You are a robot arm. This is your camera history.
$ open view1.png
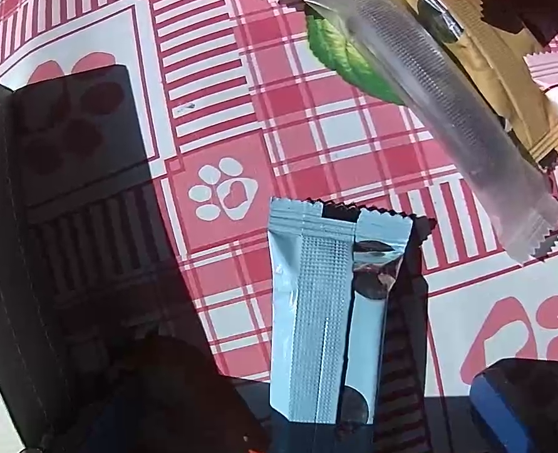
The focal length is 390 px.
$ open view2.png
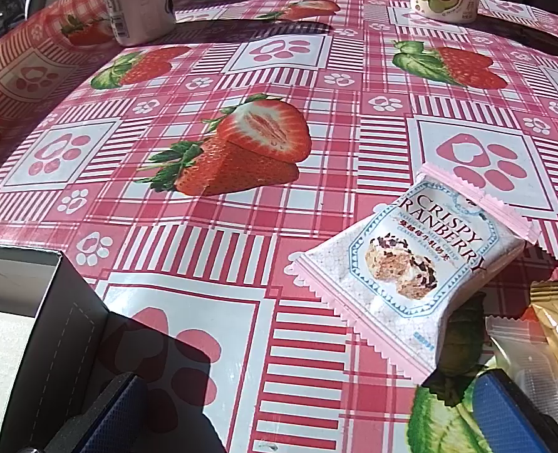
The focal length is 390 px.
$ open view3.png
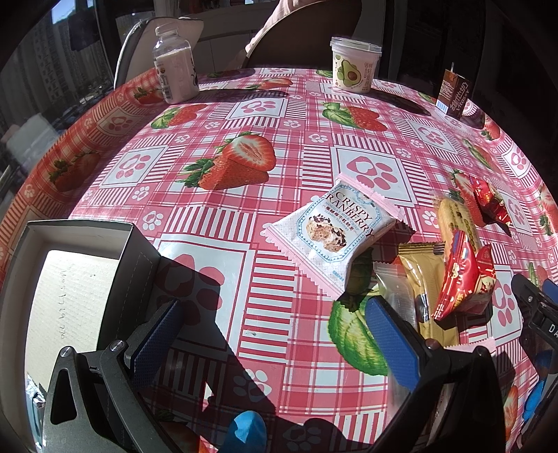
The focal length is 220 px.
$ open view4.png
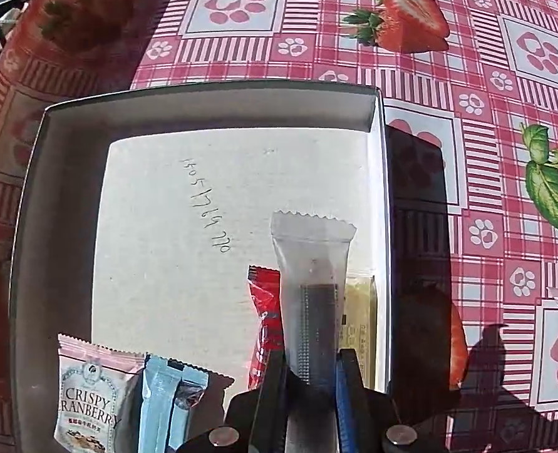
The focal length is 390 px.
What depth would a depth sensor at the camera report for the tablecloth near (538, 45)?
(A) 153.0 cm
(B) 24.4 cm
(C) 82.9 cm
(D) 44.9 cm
(B)
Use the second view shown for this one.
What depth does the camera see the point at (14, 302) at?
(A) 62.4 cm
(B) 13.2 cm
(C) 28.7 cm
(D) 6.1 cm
(B)
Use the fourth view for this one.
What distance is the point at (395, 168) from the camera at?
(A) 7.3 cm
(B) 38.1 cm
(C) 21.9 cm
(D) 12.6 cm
(C)
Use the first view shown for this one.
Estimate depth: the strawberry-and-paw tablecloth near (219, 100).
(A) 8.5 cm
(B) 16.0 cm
(B)
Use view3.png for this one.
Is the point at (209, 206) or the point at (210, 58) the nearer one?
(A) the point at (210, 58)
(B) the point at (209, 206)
(B)
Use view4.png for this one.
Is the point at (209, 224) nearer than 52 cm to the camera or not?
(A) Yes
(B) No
(A)
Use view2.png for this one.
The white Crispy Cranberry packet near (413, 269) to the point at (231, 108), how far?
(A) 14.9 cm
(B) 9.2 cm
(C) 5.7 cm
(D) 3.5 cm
(A)
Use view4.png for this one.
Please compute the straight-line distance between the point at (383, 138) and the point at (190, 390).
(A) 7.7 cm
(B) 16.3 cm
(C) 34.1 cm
(B)
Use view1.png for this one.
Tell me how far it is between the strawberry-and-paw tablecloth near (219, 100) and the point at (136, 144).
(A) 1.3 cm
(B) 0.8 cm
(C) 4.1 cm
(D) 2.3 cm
(C)
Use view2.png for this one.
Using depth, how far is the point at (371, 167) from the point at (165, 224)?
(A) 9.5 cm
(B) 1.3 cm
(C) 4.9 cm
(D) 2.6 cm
(A)
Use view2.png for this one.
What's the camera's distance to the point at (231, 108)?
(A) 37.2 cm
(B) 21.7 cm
(B)
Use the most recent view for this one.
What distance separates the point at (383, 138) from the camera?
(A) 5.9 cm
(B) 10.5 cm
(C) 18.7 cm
(C)
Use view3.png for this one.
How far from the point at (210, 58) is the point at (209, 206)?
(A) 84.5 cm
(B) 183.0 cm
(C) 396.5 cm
(A)
